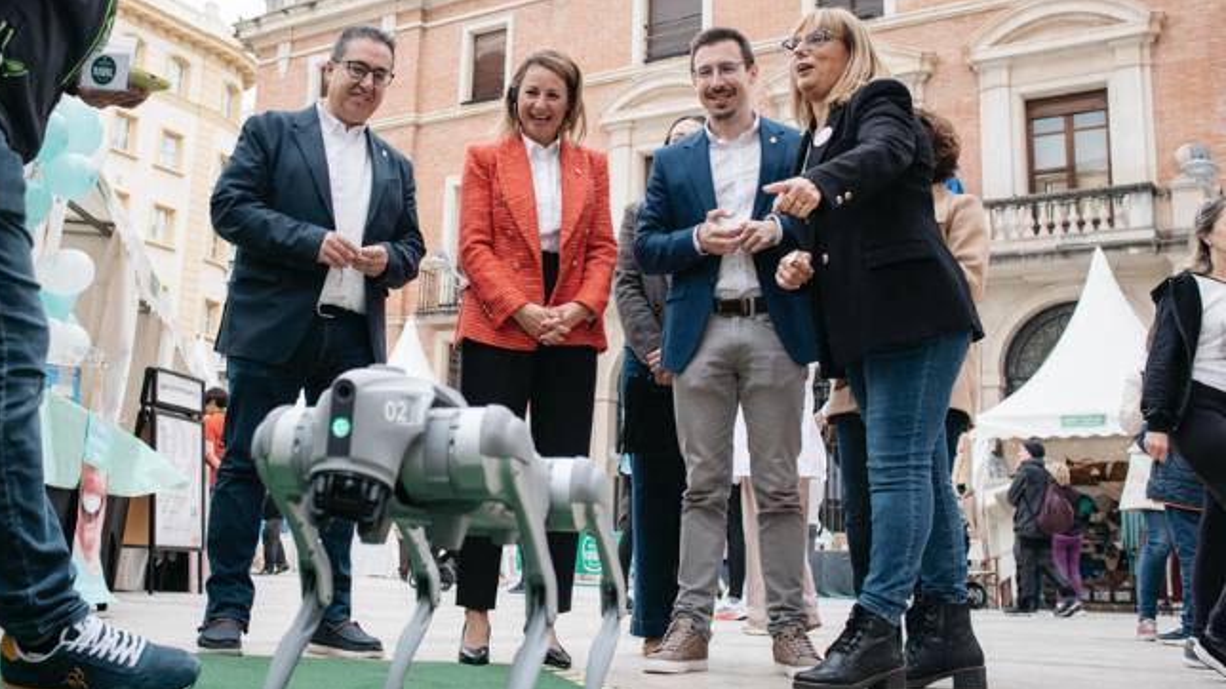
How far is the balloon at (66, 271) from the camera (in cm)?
594.9
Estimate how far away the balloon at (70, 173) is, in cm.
582.0
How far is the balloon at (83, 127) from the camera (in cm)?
604.3
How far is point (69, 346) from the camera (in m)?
5.812
